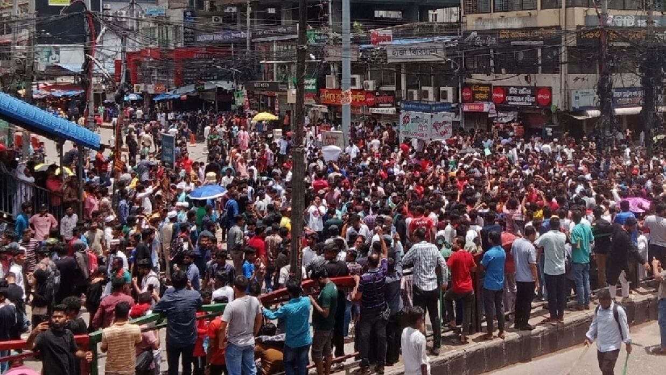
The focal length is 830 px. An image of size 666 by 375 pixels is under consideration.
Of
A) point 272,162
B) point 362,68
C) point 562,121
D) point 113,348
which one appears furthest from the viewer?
point 362,68

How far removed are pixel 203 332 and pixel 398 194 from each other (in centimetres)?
752

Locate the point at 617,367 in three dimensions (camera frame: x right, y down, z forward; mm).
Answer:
(3731, 2360, 10906)

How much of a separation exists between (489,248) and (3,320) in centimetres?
598

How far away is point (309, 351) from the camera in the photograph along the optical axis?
30.1 ft

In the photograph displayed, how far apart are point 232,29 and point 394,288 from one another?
47584mm

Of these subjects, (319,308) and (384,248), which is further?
(384,248)

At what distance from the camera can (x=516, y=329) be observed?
11.3 meters

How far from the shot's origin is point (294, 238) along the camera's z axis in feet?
33.9

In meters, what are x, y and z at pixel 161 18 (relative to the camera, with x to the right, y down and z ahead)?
(-11.35, -11.21, 55.09)

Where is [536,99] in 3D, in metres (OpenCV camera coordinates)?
(8.28, -3.57, 33.81)

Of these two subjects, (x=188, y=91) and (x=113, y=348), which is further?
(x=188, y=91)

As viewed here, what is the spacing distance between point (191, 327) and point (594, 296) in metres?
7.14

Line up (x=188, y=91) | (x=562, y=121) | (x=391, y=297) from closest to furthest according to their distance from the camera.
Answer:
(x=391, y=297) < (x=562, y=121) < (x=188, y=91)

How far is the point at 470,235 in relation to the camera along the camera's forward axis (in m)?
11.7

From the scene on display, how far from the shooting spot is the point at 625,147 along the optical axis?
25.6m

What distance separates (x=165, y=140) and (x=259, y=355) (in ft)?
40.7

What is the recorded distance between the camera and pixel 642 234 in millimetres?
13188

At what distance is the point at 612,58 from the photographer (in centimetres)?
2991

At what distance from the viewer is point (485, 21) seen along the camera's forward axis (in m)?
38.5

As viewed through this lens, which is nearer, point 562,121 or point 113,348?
point 113,348

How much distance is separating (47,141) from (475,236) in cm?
3113

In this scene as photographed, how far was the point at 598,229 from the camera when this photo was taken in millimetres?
12445
